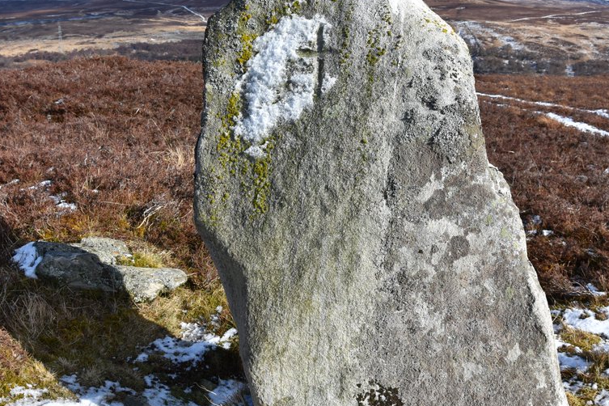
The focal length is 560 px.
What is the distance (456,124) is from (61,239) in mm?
4583

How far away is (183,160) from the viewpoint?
934cm

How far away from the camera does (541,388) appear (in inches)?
146

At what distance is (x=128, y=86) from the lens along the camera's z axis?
15.4m

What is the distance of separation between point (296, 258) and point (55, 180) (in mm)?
4916

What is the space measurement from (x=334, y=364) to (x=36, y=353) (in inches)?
98.5

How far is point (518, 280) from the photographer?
3.61 metres

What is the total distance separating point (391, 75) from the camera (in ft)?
11.4

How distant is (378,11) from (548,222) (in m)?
6.51

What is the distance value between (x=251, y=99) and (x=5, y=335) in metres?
2.91

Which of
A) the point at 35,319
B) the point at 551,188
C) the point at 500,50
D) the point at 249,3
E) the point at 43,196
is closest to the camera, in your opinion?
the point at 249,3

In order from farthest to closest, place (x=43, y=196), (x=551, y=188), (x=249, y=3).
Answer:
1. (x=551, y=188)
2. (x=43, y=196)
3. (x=249, y=3)

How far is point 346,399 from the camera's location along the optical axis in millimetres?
3785

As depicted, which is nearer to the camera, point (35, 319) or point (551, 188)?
point (35, 319)

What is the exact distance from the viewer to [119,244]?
6.27 m

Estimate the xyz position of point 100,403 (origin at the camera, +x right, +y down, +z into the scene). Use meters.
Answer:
(-1.52, 1.49, 4.24)

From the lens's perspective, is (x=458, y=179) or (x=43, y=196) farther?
(x=43, y=196)

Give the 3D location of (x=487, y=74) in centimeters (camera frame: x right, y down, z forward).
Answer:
(1331, -939, 4132)

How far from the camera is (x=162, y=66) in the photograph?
19.5 m

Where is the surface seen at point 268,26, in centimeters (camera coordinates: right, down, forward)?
(-23, -112, 353)

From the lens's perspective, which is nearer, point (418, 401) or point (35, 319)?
point (418, 401)

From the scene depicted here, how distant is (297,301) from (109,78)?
14407 mm

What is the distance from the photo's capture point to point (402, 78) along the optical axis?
137 inches
